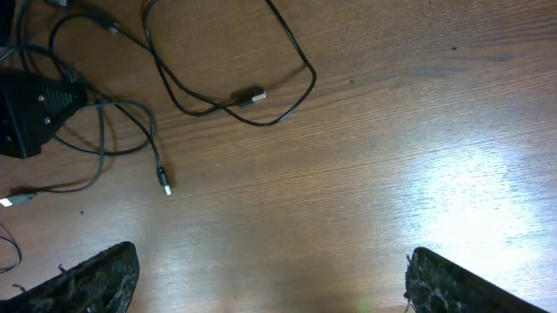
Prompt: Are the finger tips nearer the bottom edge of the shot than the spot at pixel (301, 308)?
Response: no

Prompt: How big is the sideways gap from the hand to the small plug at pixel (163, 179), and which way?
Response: 137 mm left

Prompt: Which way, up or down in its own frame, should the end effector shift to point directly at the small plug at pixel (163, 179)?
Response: down

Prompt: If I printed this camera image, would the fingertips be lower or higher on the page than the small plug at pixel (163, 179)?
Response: lower

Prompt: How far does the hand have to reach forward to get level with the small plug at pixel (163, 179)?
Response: roughly 222 mm

